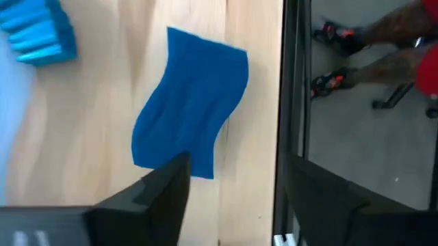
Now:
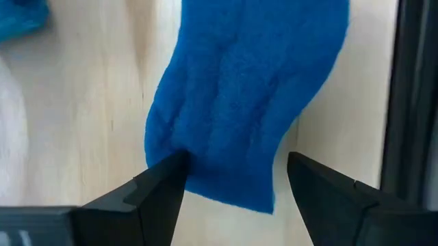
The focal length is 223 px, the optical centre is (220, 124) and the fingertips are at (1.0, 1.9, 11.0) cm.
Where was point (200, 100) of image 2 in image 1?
[170, 110]
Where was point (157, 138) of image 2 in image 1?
[142, 132]
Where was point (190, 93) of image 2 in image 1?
[165, 106]
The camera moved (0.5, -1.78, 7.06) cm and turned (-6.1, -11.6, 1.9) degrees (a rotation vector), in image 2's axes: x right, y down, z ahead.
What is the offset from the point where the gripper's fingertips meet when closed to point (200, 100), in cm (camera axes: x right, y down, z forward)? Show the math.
In image 1: (170, 110)
Lens distortion: small, but the parallax is too slight for a reliable depth
Depth ≈ 9.6 cm
Right of the camera = (x - centre x) · depth / focal length = (200 - 220) · 9.6 / 223 = -0.9 cm
Down from the camera = (y - centre y) · depth / focal length = (100 - 124) · 9.6 / 223 = -1.0 cm
Offset = (right, down, depth) - fingertips = (-0.9, -1.0, 9.6) - (1.0, 1.9, 11.0) = (-1.9, -2.9, -1.4) cm
Between the fingers? no
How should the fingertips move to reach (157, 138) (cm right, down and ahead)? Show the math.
In image 1: (142, 132)
Lens distortion: small
With the camera's turn undone = (142, 132) rotated by (6.1, 11.6, -1.9) degrees = (190, 110)
Parallax in x = 190 - 157 = 33 px
Pixels from centre = 190 - 220 = -30 px
Depth = (focal length · move right - pixels from centre · move ahead) / parallax = (223 · 0.5 - (-30) · 7.06) / 33 = (111.5 - (-211.8)) / 33 = 323.3 / 33 = 9.8 cm
Right of the camera = (x - centre x) · depth / focal length = (157 - 220) · 9.8 / 223 = -2.8 cm
Down from the camera = (y - centre y) · depth / focal length = (138 - 124) · 9.8 / 223 = 0.6 cm
Offset = (right, down, depth) - fingertips = (-2.8, 0.6, 9.8) - (1.0, 1.9, 11.0) = (-3.8, -1.3, -1.2) cm
Between the fingers? maybe
